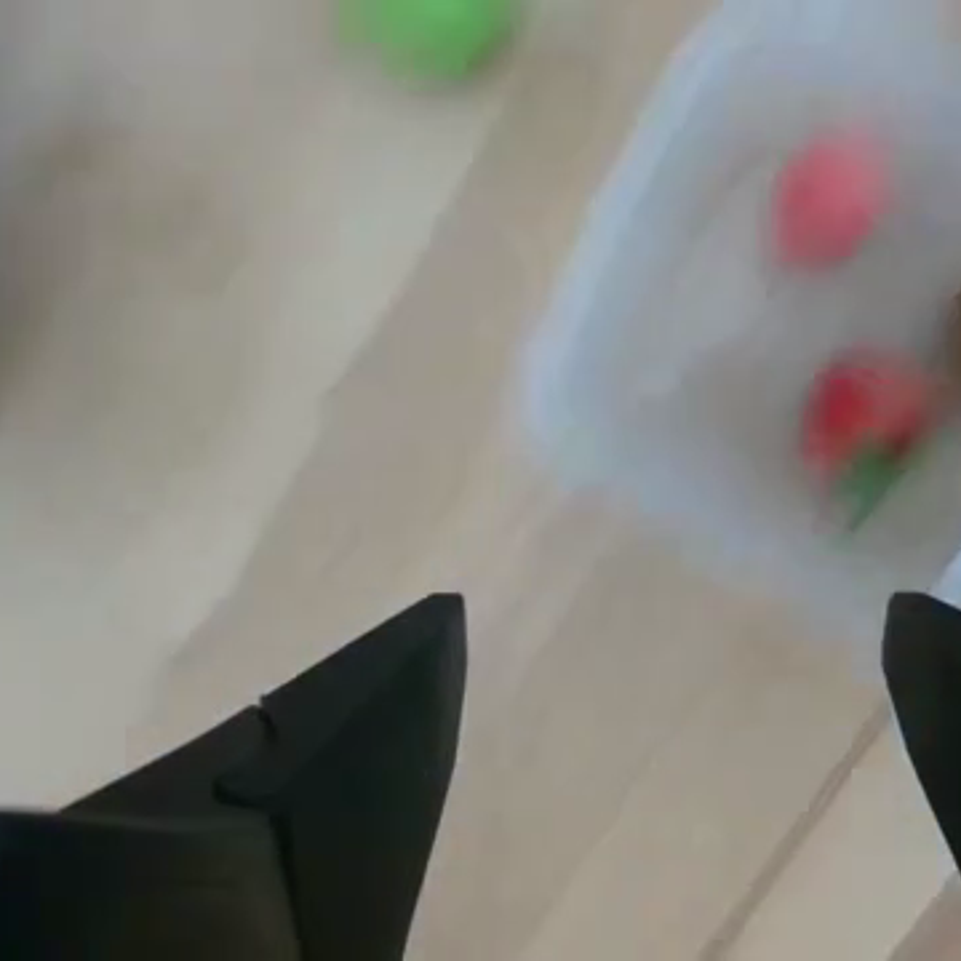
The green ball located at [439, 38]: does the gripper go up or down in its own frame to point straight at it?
up
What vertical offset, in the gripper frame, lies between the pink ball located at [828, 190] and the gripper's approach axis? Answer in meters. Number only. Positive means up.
0.052
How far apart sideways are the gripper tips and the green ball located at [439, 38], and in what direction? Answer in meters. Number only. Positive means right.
-0.054
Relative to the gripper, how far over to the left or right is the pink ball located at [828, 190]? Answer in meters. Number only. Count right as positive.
0.049
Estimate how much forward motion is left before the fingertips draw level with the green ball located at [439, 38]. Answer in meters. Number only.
0.157
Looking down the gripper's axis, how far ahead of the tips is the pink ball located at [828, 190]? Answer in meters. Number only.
0.144
